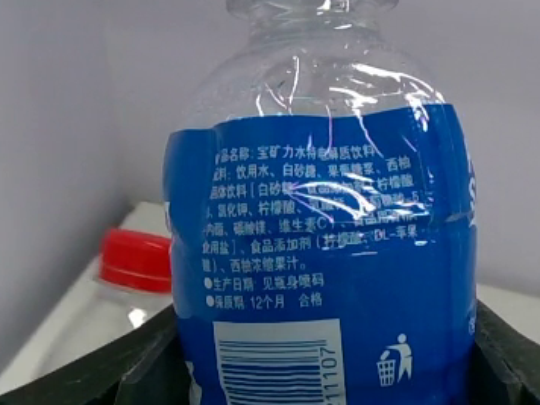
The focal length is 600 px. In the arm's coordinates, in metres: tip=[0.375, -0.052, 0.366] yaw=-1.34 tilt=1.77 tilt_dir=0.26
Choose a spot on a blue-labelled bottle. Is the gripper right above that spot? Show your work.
Blue-labelled bottle: pixel (320, 302)
Where the gripper would land: (334, 299)
Error right in the picture ≈ -0.005 m
Error up in the picture ≈ -0.042 m
Picture right, in the arm's axes = (cos(yaw), sin(yaw)) = (cos(-1.34), sin(-1.34)) = (0.229, -0.973)
Picture up, in the arm's axes = (-sin(yaw), cos(yaw)) = (0.973, 0.229)
Move = error right · picture right + error up · picture up = -0.005 · (0.229, -0.973) + (-0.042) · (0.973, 0.229) = (-0.042, -0.005) m
Target = tip + move = (0.375, -0.052) + (-0.042, -0.005) = (0.333, -0.057) m
Distance to move = √((-0.042)² + (-0.005)²) = 0.042 m
Lined up (within 0.02 m)? 0.042 ≥ 0.02, so no
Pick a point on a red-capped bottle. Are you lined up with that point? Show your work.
Red-capped bottle: pixel (135, 263)
Where the gripper would land: (334, 299)
Error right in the picture ≈ -0.070 m
Error up in the picture ≈ 0.056 m
Picture right, in the arm's axes = (cos(yaw), sin(yaw)) = (cos(-1.34), sin(-1.34)) = (0.229, -0.973)
Picture up, in the arm's axes = (-sin(yaw), cos(yaw)) = (0.973, 0.229)
Move = error right · picture right + error up · picture up = -0.070 · (0.229, -0.973) + 0.056 · (0.973, 0.229) = (0.038, 0.081) m
Target = tip + move = (0.375, -0.052) + (0.038, 0.081) = (0.413, 0.029) m
Distance to move = √(0.038² + 0.081²) = 0.089 m
Lined up (within 0.02 m)? 0.089 ≥ 0.02, so no
